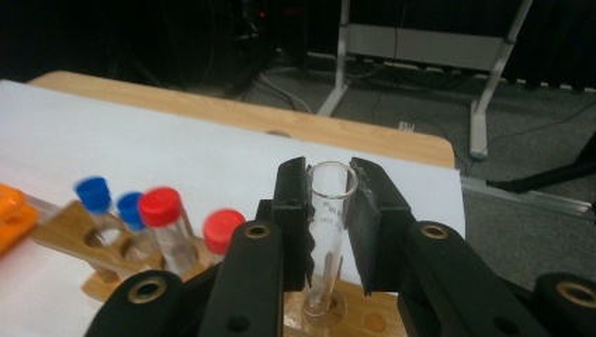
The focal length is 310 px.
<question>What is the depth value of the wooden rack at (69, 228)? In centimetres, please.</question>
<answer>About 20.2 cm.</answer>
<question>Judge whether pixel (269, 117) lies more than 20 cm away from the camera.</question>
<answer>Yes.</answer>
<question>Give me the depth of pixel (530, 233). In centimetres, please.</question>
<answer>About 105.8 cm.</answer>
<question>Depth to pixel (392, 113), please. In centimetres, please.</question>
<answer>About 165.0 cm.</answer>
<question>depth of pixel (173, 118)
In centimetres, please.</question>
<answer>About 46.5 cm.</answer>
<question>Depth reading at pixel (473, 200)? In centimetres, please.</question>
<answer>About 118.5 cm.</answer>
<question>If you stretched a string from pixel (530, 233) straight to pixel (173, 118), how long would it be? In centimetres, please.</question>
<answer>About 120.5 cm.</answer>
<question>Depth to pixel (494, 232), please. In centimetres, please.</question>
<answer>About 107.1 cm.</answer>
